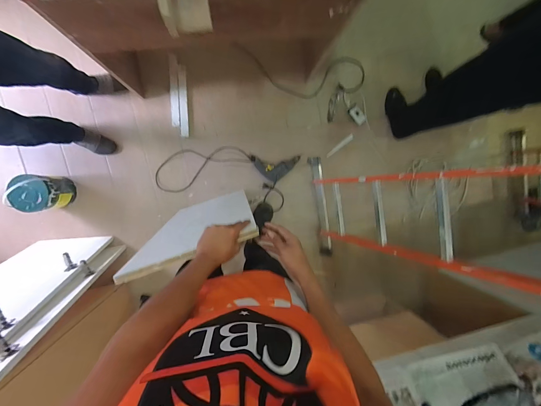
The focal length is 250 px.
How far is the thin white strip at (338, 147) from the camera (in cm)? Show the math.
Opposite edges: (326, 157), (353, 135)
Actual span ≈ 20.9 cm
Apparent span = sqrt((353 - 326)^2 + (157 - 135)^2) = 35 px
Distance from the camera = focal length * actual span / apparent span = 250 * 20.9 / 35 = 149.3 cm
